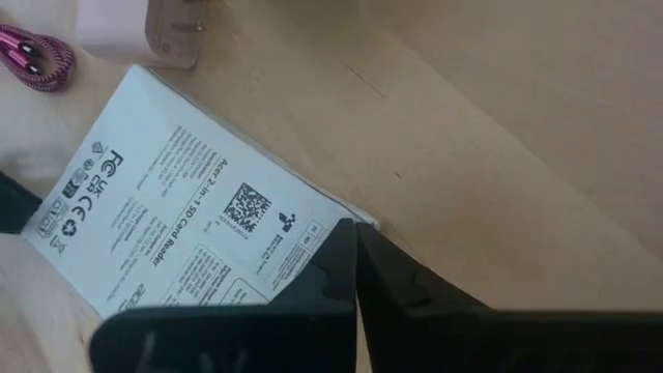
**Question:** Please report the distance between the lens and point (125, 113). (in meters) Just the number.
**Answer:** 0.13

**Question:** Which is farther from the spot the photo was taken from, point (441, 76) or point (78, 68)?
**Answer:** point (78, 68)

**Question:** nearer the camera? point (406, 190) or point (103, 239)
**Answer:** point (406, 190)

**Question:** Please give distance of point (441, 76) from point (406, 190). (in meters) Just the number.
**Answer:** 0.03

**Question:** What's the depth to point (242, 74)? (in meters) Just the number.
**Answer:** 0.12

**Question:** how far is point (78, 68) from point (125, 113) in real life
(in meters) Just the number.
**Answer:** 0.04

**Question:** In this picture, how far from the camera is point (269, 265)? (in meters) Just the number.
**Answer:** 0.11

